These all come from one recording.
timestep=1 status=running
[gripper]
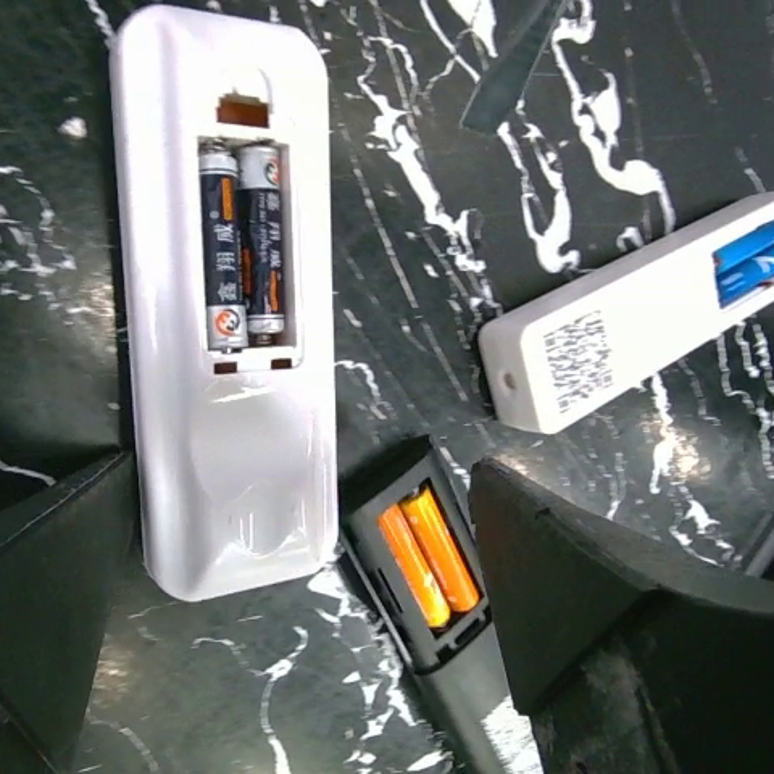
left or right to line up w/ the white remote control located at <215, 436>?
left

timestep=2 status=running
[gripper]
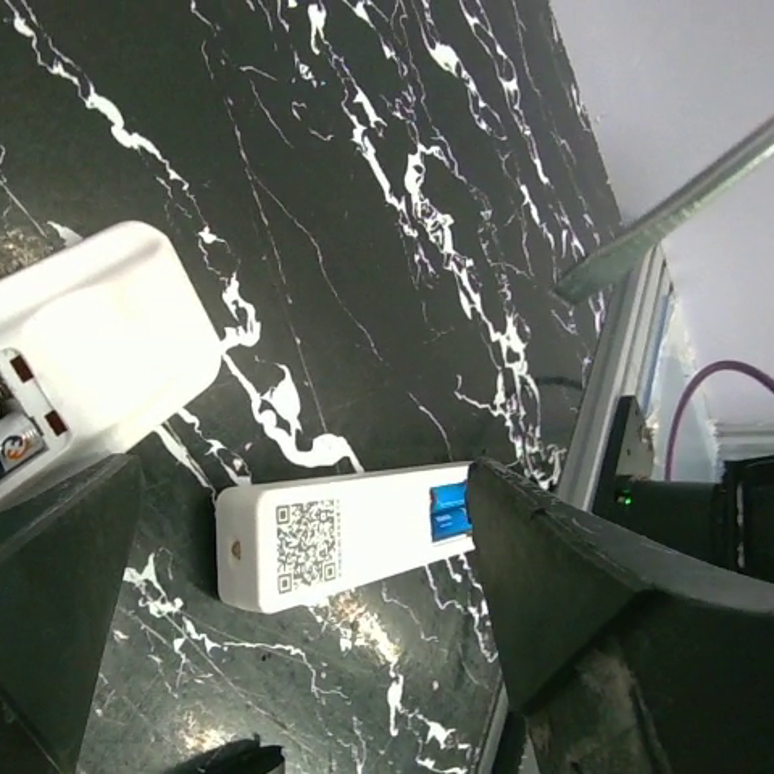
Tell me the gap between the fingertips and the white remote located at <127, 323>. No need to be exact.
0.05 meters

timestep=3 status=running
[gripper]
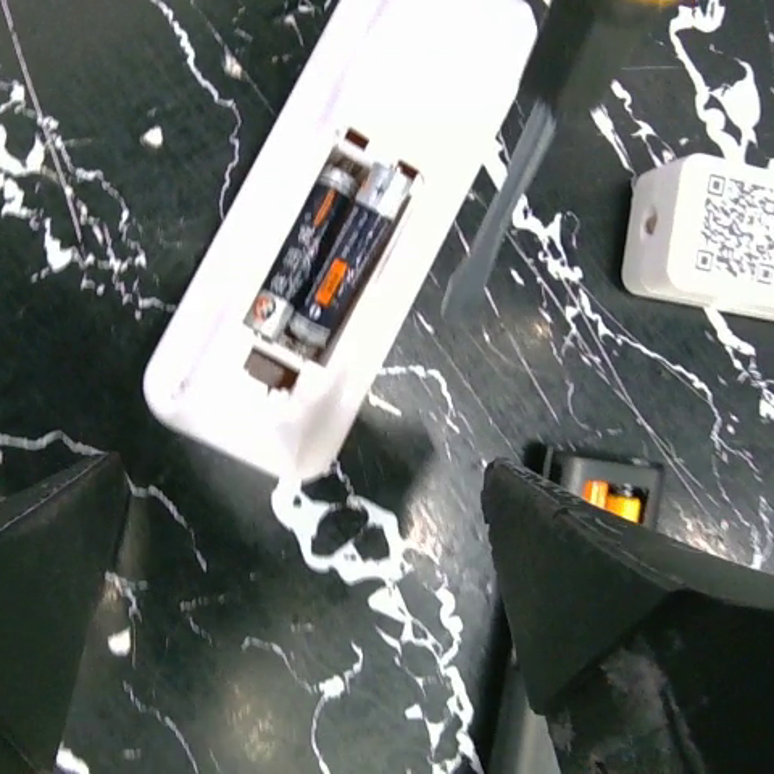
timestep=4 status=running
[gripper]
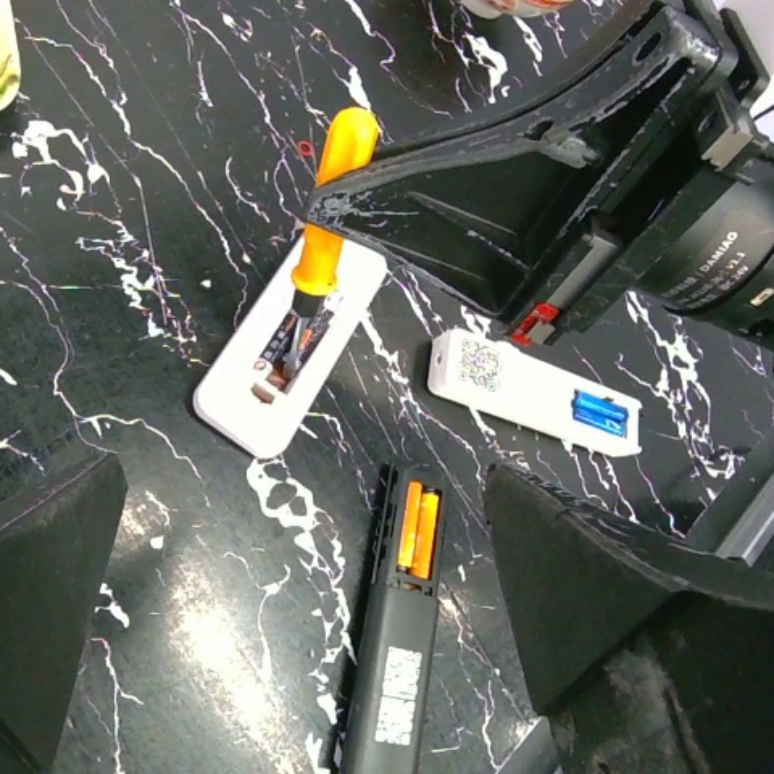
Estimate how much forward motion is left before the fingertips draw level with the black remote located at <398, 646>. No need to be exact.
0.02 meters

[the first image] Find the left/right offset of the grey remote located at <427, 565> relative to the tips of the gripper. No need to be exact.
right 0.04 meters

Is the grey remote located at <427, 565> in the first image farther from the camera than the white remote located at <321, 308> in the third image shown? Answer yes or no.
yes

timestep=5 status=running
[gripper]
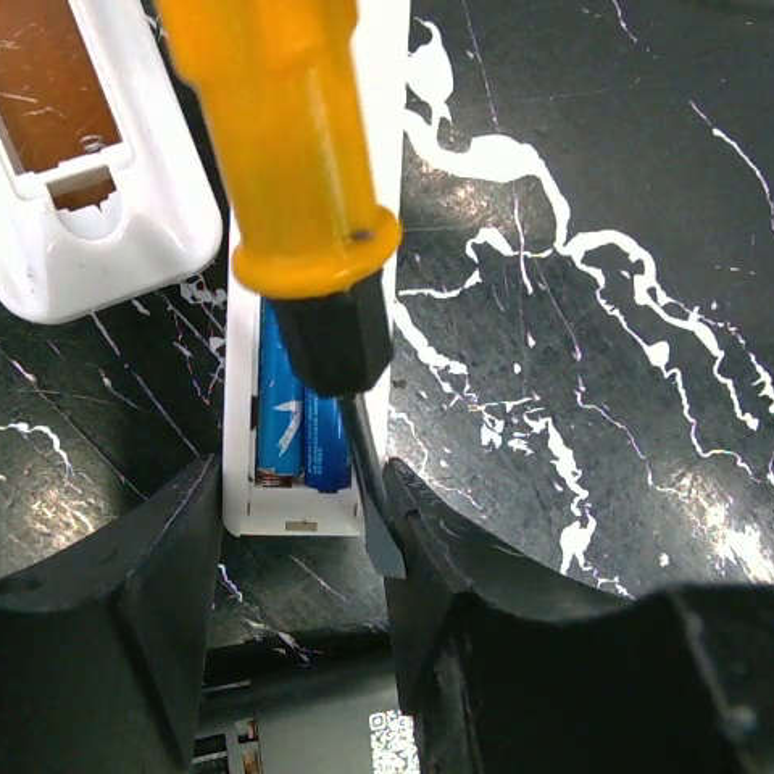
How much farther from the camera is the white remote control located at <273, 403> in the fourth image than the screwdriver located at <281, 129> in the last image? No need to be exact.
0.24 meters

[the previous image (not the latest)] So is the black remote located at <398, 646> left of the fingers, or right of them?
right

